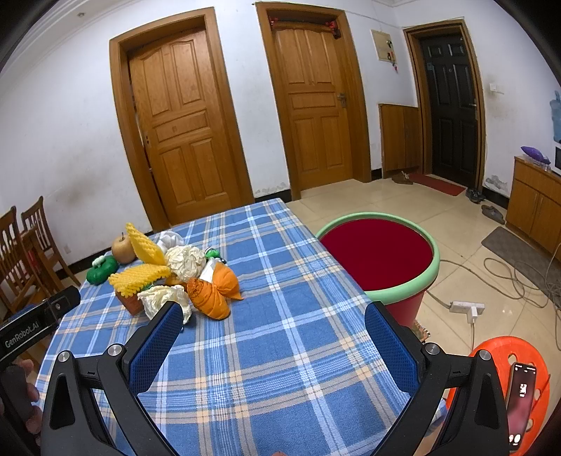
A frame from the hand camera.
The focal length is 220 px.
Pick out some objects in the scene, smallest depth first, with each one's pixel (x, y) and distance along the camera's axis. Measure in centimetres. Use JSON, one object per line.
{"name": "yellow foam net", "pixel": [127, 282], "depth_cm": 22.1}
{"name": "crumpled white paper", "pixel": [153, 299], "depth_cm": 22.7}
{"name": "orange plastic bag", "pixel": [205, 296], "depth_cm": 23.7}
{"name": "yellow foam net", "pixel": [145, 249], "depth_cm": 26.0}
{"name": "orange plastic bag", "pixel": [225, 281], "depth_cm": 26.2}
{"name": "crumpled white paper", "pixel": [186, 262], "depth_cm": 27.7}
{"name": "crumpled white paper", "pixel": [167, 239], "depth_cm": 37.1}
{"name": "brown apple", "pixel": [122, 248], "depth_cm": 38.8}
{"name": "red bucket", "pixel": [392, 259], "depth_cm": 43.7}
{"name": "wooden cabinet", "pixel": [401, 140], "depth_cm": 205.5}

